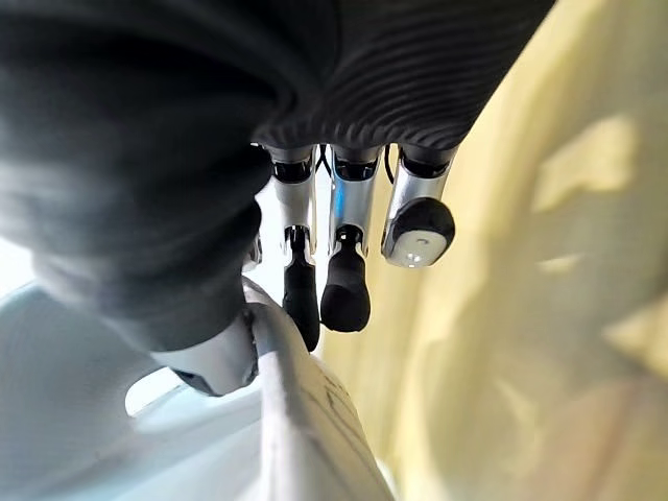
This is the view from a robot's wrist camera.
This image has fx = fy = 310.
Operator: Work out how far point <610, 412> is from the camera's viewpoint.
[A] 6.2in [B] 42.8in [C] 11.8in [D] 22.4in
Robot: A
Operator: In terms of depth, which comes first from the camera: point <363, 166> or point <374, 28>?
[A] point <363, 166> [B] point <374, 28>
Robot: B
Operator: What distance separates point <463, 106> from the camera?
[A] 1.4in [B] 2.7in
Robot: B
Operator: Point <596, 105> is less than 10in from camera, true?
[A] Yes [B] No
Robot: A
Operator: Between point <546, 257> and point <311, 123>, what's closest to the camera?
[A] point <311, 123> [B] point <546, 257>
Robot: A
